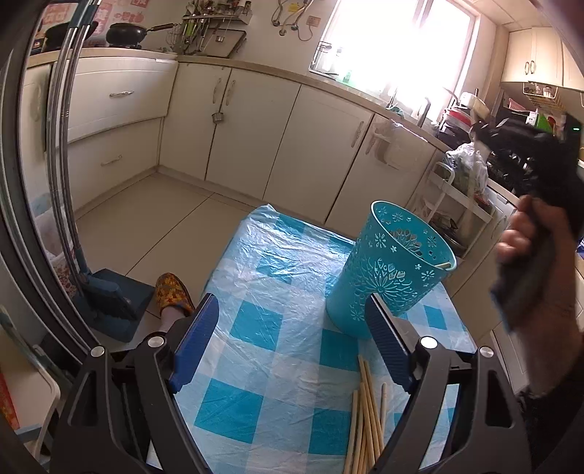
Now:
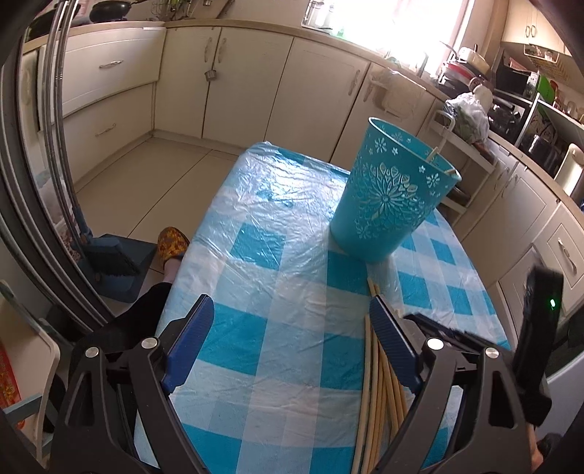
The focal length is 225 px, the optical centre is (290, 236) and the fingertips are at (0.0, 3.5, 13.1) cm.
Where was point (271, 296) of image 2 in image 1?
[267, 375]
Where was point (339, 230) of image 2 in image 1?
[335, 311]
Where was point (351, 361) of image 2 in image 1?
[337, 431]
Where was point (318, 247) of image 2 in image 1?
[313, 326]
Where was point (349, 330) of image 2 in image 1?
[338, 405]
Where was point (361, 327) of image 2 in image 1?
[349, 401]
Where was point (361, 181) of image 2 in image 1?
[358, 270]
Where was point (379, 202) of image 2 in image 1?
[374, 292]
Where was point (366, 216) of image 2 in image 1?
[361, 303]
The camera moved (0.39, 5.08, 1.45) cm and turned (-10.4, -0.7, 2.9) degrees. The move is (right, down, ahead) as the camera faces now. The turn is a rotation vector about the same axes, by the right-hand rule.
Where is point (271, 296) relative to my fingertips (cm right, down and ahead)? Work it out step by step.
Match in image 1: (267, 375)
Lens distortion: too large to triangulate
Depth by eye ~ 21.2 cm
Right of the camera = (x - centre x) * depth / focal length = (271 - 290) * 21.2 / 225 = -1.8 cm
Down from the camera = (y - centre y) * depth / focal length = (296 - 236) * 21.2 / 225 = 5.7 cm
From the fingertips = (right, down, depth) - fingertips = (-1.8, 5.7, 21.2) - (0.0, 3.5, 13.1) = (-1.8, 2.2, 8.1) cm
Would the fingertips close on that exact spot? no
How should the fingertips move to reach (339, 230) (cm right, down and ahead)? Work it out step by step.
Match in image 1: (335, 311)
Lens distortion: too large to triangulate
Depth by eye ~ 28.7 cm
Right of the camera ~ 6.4 cm
Down from the camera ~ -0.8 cm
From the fingertips = (right, down, depth) - fingertips = (6.4, -0.8, 28.7) - (0.0, 3.5, 13.1) = (6.4, -4.3, 15.6) cm
Would the fingertips close on that exact spot? no
